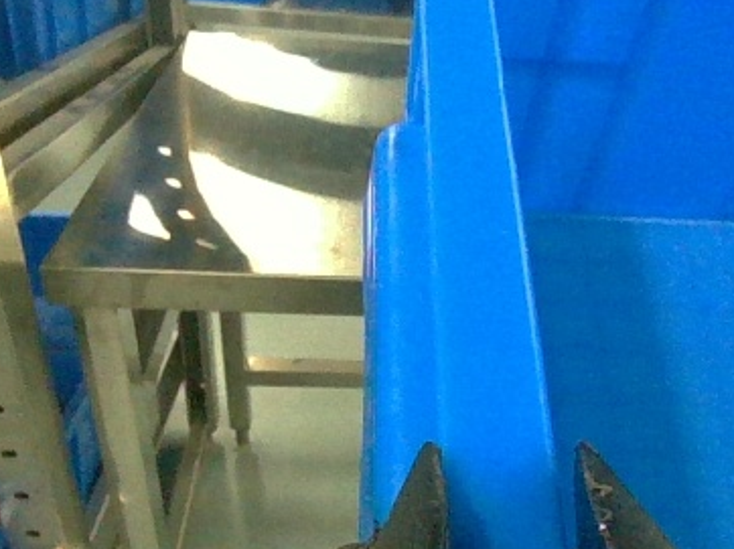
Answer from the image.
* **pixel (193, 61) vs pixel (288, 284) closest:** pixel (288, 284)
* **farther target (pixel (295, 144), pixel (321, 231)):** pixel (295, 144)
* **range to pixel (9, 154):** 70.1 cm
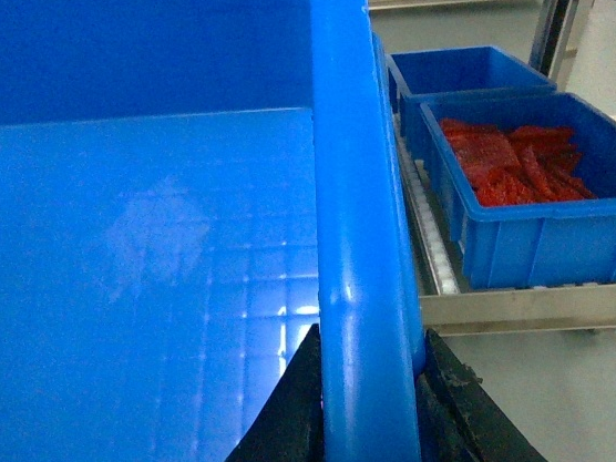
* **pixel (465, 296) vs pixel (235, 310) closest:** pixel (235, 310)
* **farther target (pixel (205, 259), pixel (339, 54)):** pixel (205, 259)
* **range to pixel (276, 414):** 7.2 cm
